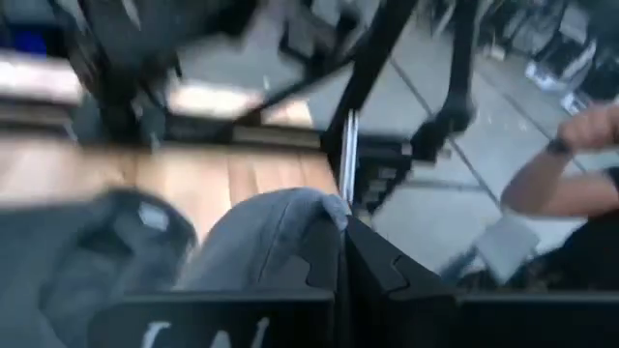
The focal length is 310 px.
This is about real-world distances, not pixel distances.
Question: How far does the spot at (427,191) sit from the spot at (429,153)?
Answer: 1503 millimeters.

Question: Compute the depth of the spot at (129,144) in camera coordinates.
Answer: 480 millimeters.

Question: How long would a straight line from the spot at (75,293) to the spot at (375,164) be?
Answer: 539 millimeters.

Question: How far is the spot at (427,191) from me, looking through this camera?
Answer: 2108 millimeters.

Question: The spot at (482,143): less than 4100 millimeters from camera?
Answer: Yes.

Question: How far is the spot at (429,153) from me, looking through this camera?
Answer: 705 millimeters.

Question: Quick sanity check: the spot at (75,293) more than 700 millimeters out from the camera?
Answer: No.

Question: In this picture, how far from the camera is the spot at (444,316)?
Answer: 39 millimeters.

